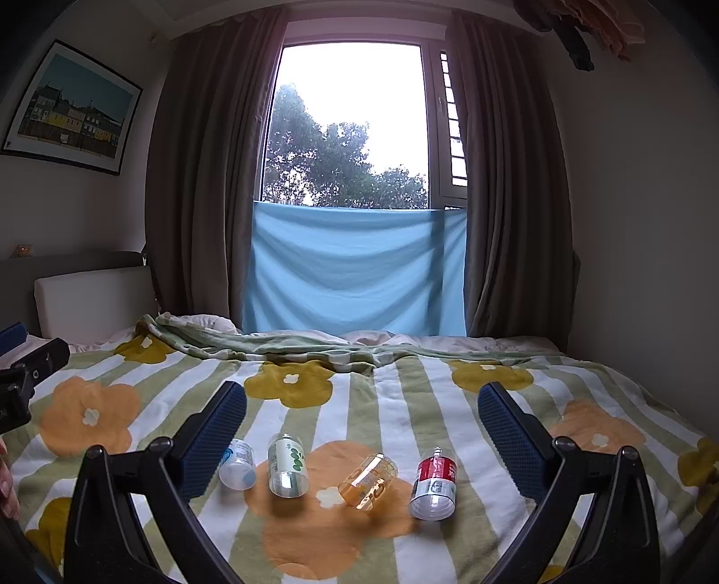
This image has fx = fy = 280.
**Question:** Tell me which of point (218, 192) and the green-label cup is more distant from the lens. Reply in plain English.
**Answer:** Point (218, 192) is the farther one.

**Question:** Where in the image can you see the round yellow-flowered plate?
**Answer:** This photo doesn't show any round yellow-flowered plate.

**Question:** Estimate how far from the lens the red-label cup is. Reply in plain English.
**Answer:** Maybe 314 mm.

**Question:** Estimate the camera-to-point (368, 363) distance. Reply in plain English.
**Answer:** Roughly 809 mm from the viewpoint.

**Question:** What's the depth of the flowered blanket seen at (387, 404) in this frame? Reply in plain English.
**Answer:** Depth: 622 mm.

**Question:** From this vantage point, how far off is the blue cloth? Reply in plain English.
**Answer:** 1296 mm.

